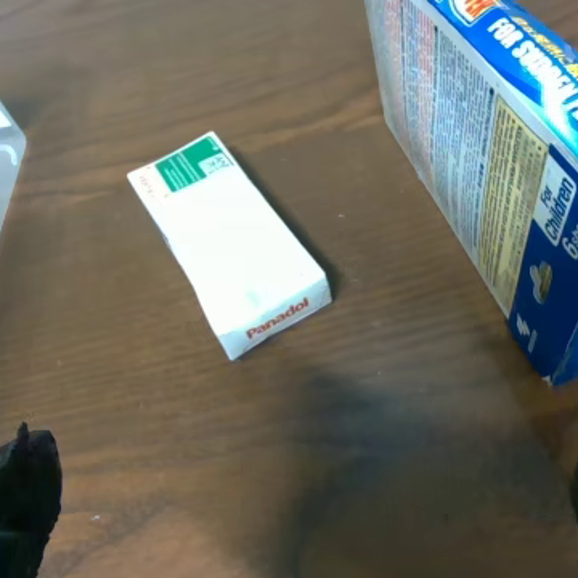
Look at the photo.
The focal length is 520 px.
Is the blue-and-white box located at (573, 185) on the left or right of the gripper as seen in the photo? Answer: The blue-and-white box? right.
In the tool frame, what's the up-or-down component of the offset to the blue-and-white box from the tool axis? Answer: Target offset 4.1 cm up.
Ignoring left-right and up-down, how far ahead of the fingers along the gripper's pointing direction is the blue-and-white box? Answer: The blue-and-white box: 5.4 cm.
